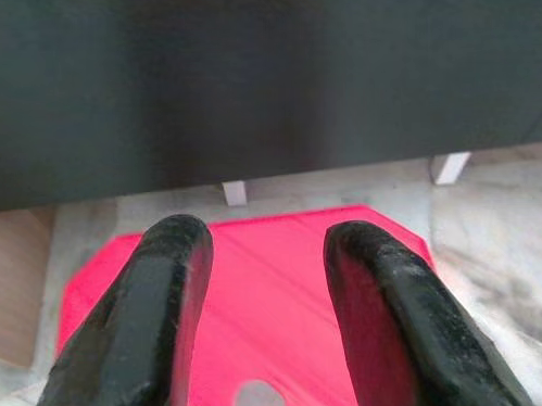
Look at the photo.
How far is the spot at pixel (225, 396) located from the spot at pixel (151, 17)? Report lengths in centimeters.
Around 31.7 cm.
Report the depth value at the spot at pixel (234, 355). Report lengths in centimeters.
Around 28.2 cm.
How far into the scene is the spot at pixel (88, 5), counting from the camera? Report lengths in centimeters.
Around 36.6 cm.
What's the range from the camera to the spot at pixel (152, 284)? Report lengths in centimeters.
Around 6.5 cm.
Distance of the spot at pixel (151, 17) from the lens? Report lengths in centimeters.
Around 38.4 cm.
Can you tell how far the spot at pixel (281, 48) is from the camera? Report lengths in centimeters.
Around 43.2 cm.
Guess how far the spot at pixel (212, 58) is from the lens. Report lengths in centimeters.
Around 43.0 cm.
